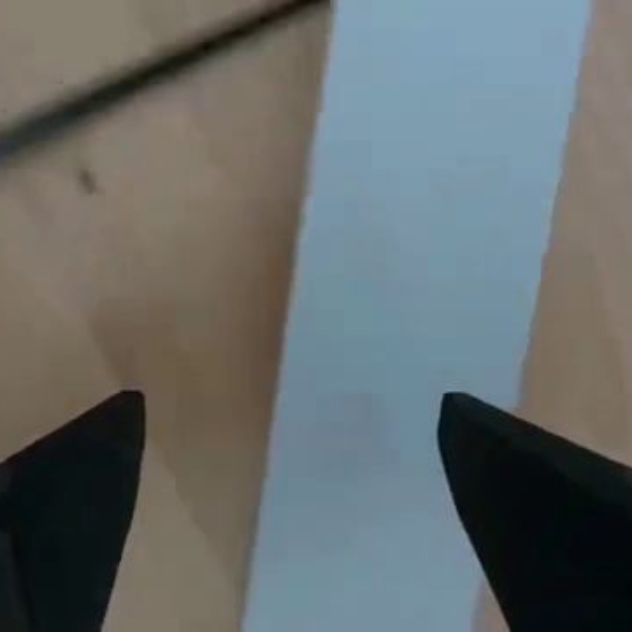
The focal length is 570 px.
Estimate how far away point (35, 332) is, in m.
0.13
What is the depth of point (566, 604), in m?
0.07
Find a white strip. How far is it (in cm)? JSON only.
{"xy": [452, 69], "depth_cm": 12.1}
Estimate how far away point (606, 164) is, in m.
0.13
